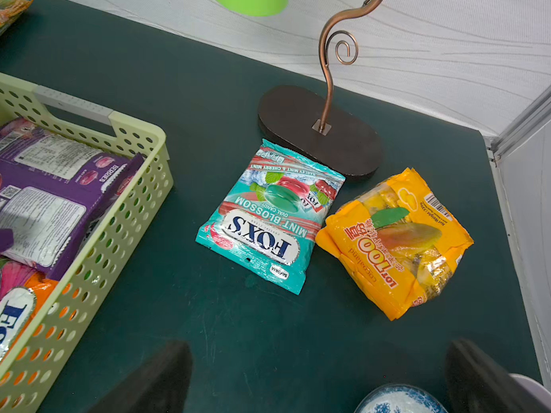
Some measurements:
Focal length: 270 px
> If you push the yellow packet at [394, 235] toward the centre of the photo, on which side of it are you, left or right?
right
> If the arm must stay on the far side of the purple packet at [31, 182] from the yellow packet at [394, 235], which side of the purple packet at [31, 182] should it be on, left or right?
left
